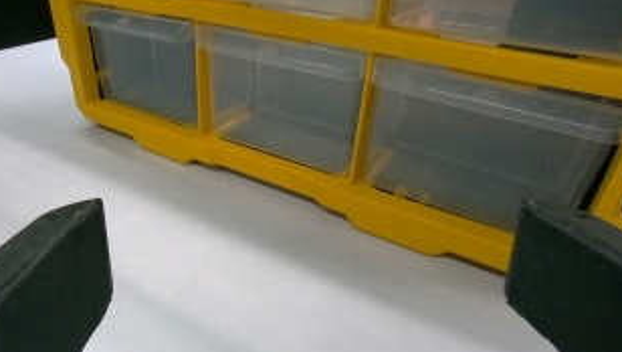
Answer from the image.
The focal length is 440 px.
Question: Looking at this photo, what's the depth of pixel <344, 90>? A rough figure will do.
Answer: 26 centimetres

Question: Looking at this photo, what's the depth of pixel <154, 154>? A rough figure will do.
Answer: 34 centimetres

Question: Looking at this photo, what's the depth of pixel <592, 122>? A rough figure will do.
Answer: 20 centimetres

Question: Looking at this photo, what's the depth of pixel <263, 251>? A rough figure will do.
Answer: 25 centimetres

